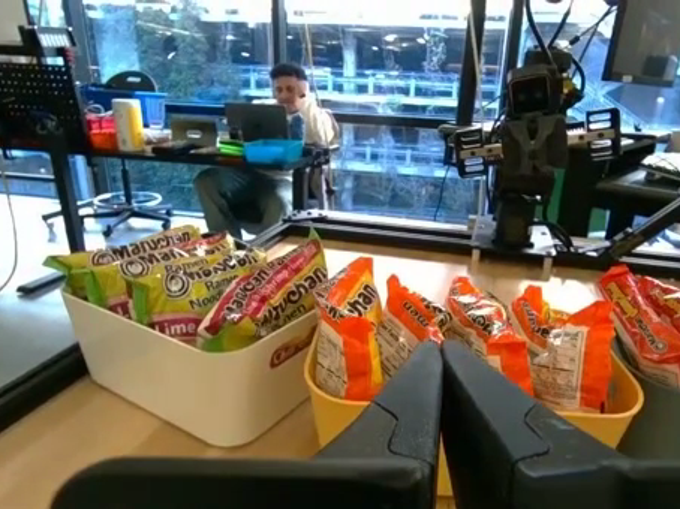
**Question:** How far in the gripper's pointing direction does the white bin @ x=192, y=381 lie beyond the fingertips?
**Answer:** about 7.1in

**Question:** If I want the fingers aimed exactly at the orange bin @ x=334, y=412, how do I shift them without going forward?
**Answer:** 1.7in left / 4.7in down

**Question:** Sideways and up-down adjustment to point the claw at the white bin @ x=192, y=381?
**Answer:** 5.6in left / 4.8in down

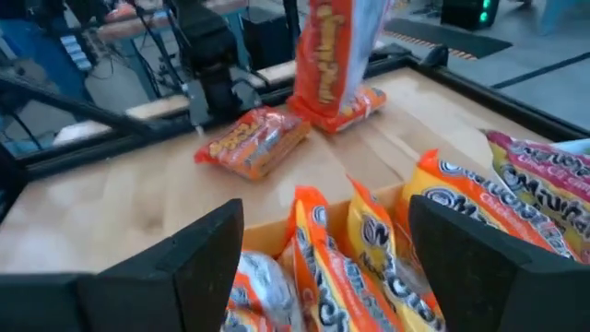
**Question:** How far in the gripper's pointing direction does the red packet @ x=253, y=138 lie beyond the fingertips?
**Answer:** about 12.3in

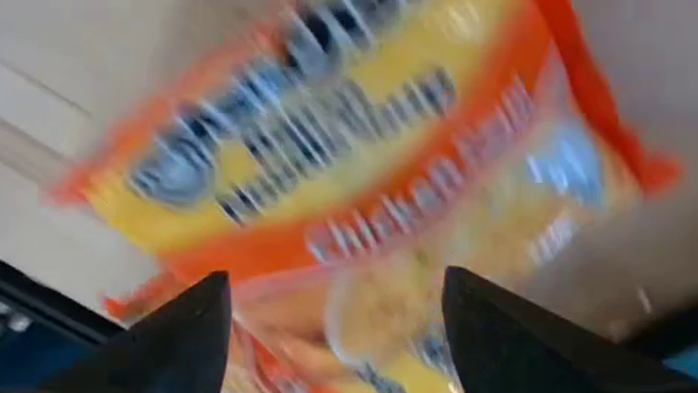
**Question:** How far in the gripper's pointing direction does the orange packet @ x=379, y=199 lie beyond the fingertips?
**Answer:** about 0.7in

